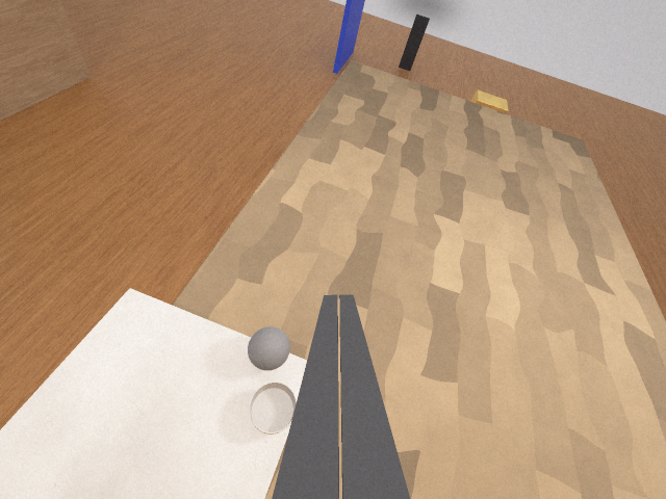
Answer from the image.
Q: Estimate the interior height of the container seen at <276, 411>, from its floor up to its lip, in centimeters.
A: About 2.1 cm.
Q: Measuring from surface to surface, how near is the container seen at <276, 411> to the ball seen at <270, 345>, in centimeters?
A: About 1.5 cm.
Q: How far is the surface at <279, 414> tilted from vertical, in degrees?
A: About 90°.
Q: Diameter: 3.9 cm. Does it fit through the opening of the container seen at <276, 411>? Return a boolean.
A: True
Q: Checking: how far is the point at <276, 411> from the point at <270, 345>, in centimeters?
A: About 8.4 cm.
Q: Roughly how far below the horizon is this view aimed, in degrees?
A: About 51°.
